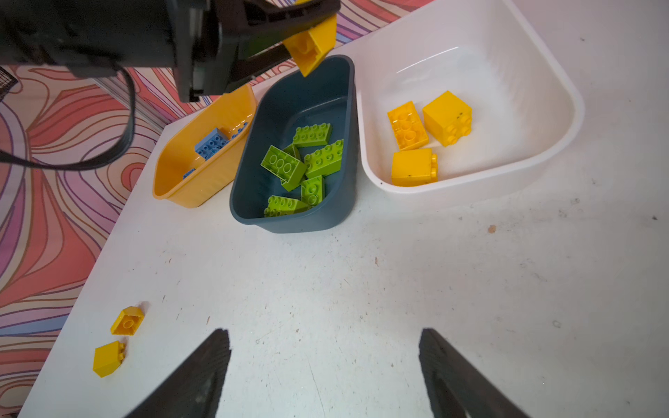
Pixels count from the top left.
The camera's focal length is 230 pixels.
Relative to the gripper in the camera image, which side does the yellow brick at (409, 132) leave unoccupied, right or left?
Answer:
left
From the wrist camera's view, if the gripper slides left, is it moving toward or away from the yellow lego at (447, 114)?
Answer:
away from
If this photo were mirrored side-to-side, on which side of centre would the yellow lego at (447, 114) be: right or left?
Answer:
left
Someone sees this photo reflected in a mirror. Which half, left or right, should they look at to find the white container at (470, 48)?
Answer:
left
